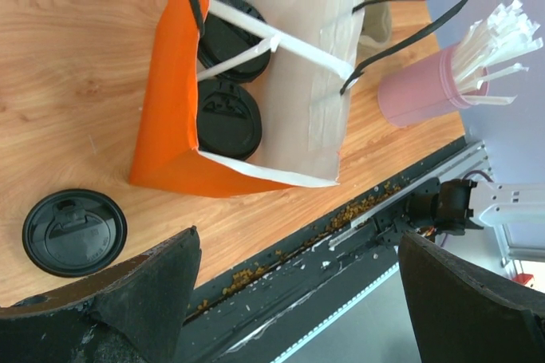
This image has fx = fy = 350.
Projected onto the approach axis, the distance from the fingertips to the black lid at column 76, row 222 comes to 12.2 cm.
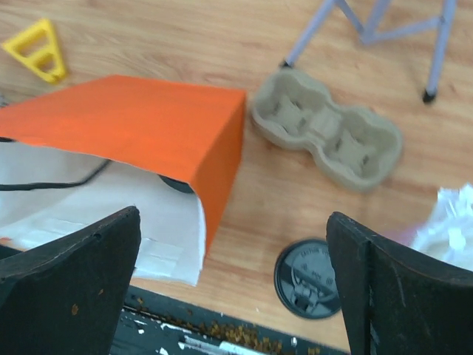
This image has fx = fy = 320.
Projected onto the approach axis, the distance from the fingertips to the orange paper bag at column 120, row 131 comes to 13.0 cm.
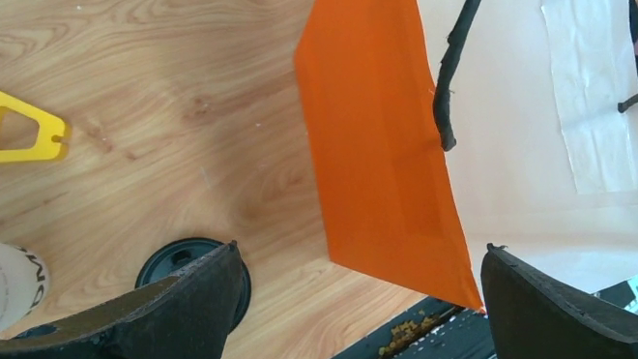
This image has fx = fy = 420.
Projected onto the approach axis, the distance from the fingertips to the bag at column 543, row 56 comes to 12.3 cm.
